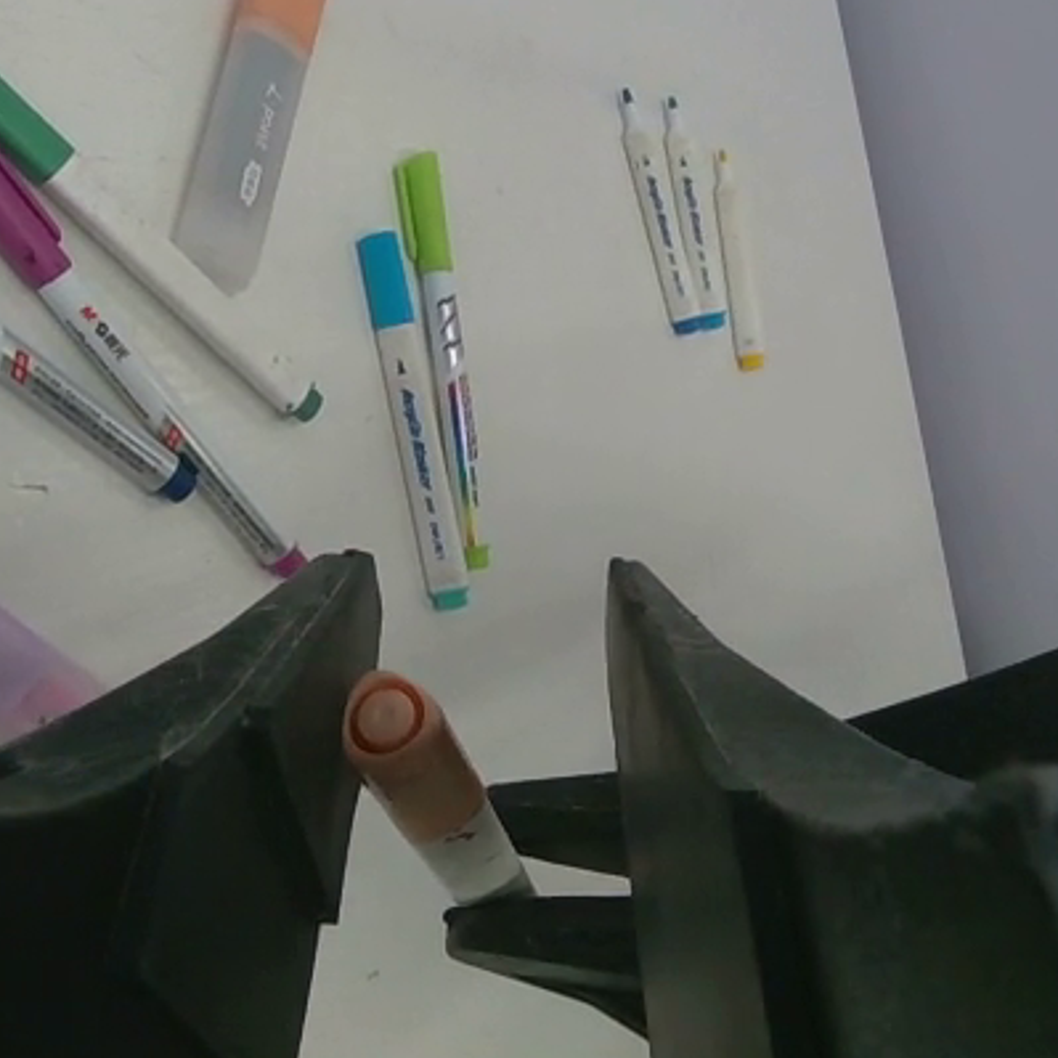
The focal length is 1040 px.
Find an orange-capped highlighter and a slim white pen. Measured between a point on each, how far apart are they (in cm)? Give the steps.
Orange-capped highlighter: pixel (277, 19), depth ≈ 29.6 cm
Slim white pen: pixel (735, 239), depth ≈ 51.7 cm
Gap in the image plane ≈ 17.8 cm
Depth gap = 51.7 − 29.6 = 22.1 cm
Distance = √(gap in the image plane² + depth gap²) = √(17.8² + 22.1²) = 28.4 cm
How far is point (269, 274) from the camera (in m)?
0.302
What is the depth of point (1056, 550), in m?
0.703
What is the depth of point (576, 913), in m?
0.162
